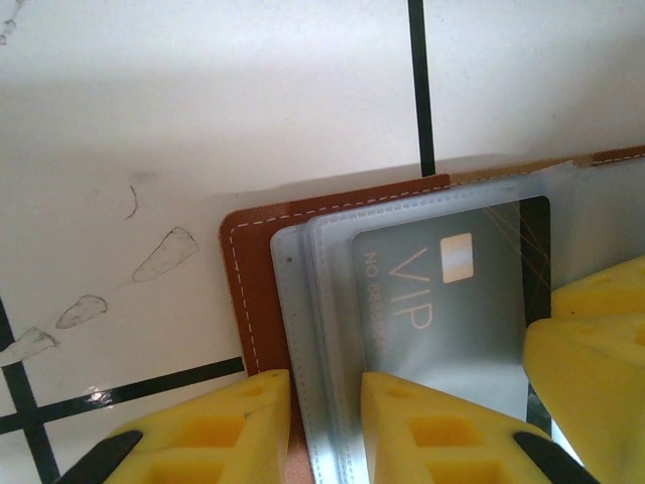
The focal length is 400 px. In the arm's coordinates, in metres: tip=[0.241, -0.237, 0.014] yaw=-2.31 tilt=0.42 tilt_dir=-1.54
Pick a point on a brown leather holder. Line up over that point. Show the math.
Brown leather holder: at (245, 303)
Going straight down, the gripper lands at: (326, 389)
Error right in the picture: about -0.018 m
Error up in the picture: about 0.021 m
Picture right, in the arm's axes = (cos(yaw), sin(yaw)) = (cos(-2.31), sin(-2.31)) = (-0.674, -0.739)
Picture up, in the arm's axes = (-sin(yaw), cos(yaw)) = (0.739, -0.674)
Move = error right * picture right + error up * picture up = -0.018 * (-0.674, -0.739) + 0.021 * (0.739, -0.674) = (0.028, -0.001) m
Goal = tip + move = (0.241, -0.237) + (0.028, -0.001) = (0.269, -0.238) m
Length of the move = sqrt(0.028^2 + (-0.001)^2) = 0.028 m
Already lined up (within 0.02 m)? 0.028 >= 0.02, so no
